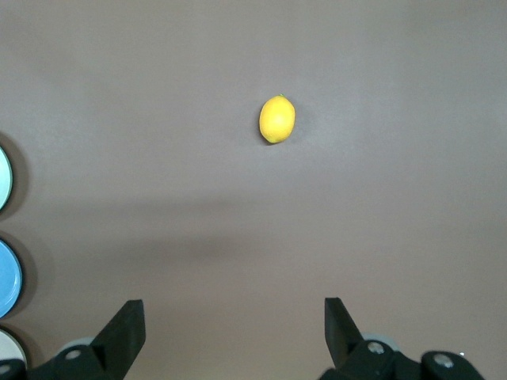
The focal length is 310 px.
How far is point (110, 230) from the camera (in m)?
0.613
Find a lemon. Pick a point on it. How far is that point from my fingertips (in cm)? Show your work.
Where the fingertips would meet: pixel (235, 302), depth ≈ 16.4 cm
Lemon: pixel (277, 119), depth ≈ 53.5 cm
Forward = object depth - fingertip depth = 53.5 - 16.4 = 37.1 cm
Right of the fingertips ≈ 5.0 cm
Down from the fingertips ≈ -18.6 cm
Distance = √(forward² + right² + down²) = √(37.1² + 5.0² + (-18.6)²) = 41.8 cm
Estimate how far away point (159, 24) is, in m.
0.569
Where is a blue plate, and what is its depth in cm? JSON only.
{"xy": [13, 273], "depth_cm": 60.6}
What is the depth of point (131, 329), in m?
0.133
